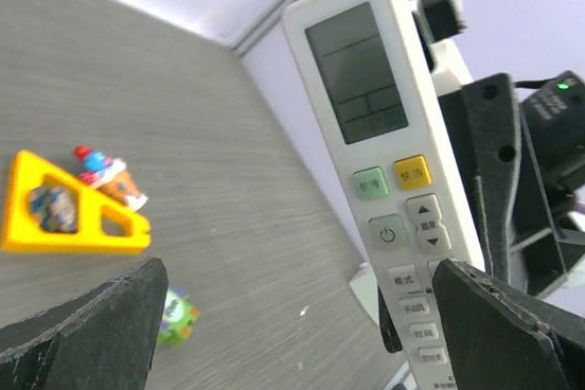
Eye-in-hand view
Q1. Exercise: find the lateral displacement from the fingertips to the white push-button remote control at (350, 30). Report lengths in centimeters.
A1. Around 1.3 centimeters right.

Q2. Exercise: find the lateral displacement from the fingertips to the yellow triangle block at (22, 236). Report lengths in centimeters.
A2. Around 22.2 centimeters left.

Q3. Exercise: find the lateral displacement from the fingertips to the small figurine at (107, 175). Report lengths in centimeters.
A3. Around 19.4 centimeters left.

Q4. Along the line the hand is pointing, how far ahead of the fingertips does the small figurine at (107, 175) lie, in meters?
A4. 0.221 meters more.

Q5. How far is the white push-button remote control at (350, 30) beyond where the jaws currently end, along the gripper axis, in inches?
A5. Estimated 1.6 inches.

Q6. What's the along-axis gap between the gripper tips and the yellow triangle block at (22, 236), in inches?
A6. 5.0 inches in the pointing direction.

